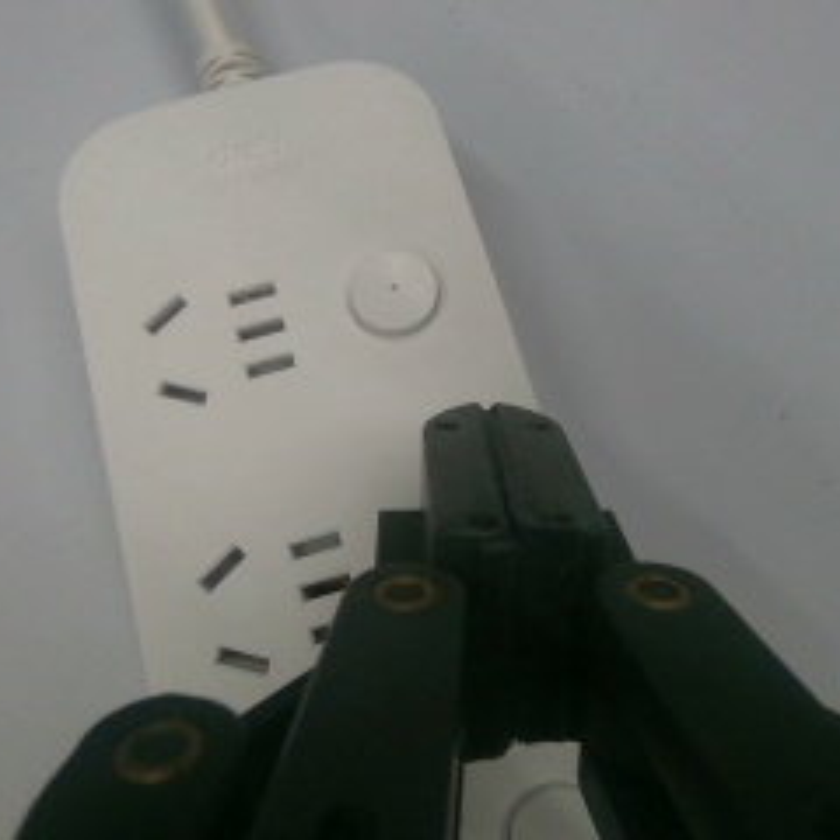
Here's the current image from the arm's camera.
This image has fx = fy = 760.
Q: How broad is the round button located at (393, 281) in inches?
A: 0.5 inches
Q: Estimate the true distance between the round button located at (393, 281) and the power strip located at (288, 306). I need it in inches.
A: 0.7 inches
